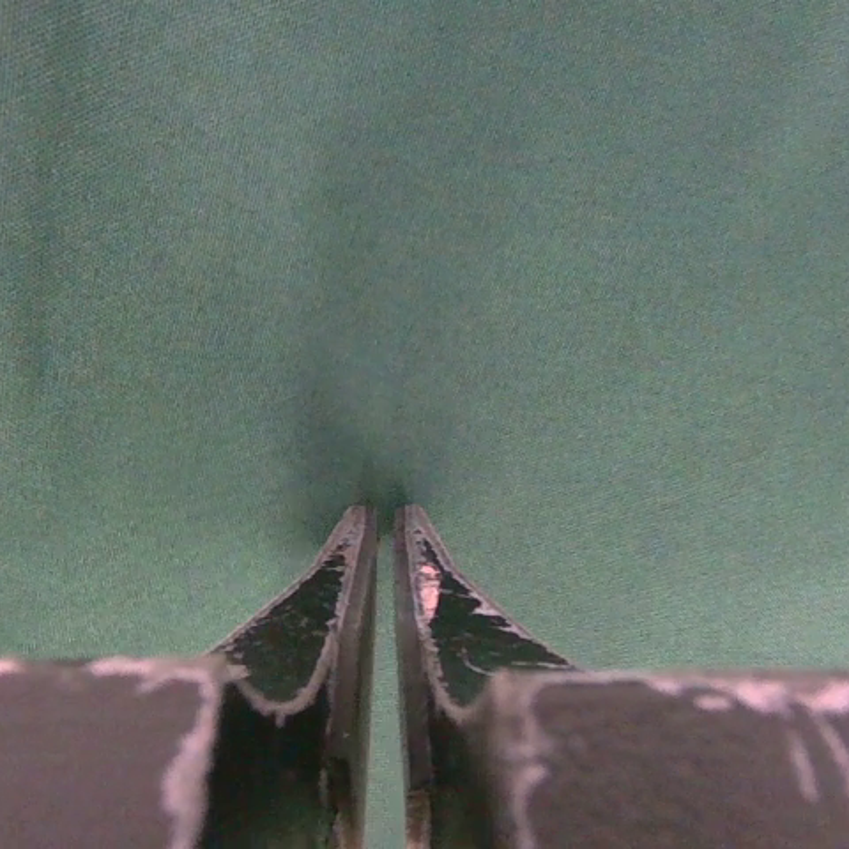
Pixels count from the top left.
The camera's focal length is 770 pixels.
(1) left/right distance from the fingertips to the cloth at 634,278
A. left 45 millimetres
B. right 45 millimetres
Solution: B.
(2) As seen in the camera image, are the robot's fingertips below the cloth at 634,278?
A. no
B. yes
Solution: B.
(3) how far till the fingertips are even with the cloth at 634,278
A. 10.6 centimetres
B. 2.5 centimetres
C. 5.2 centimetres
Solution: B.
